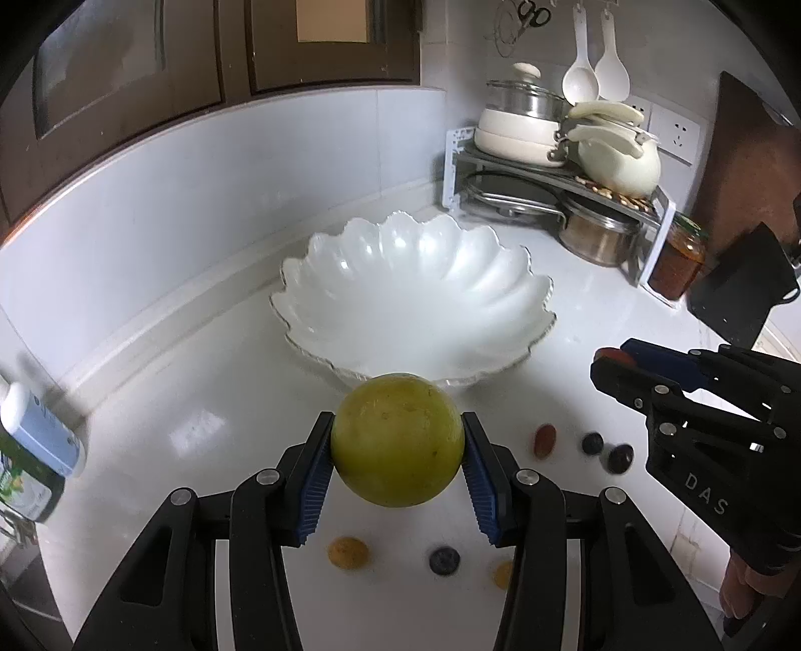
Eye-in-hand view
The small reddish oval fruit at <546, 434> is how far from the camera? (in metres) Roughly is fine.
The depth is 0.23 m.
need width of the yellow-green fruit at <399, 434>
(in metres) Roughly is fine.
Around 0.04 m, I'd say.
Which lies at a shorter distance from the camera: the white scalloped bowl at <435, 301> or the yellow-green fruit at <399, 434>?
Should be the yellow-green fruit.
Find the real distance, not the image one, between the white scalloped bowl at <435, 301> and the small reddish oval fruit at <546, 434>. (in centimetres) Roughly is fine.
roughly 20 cm
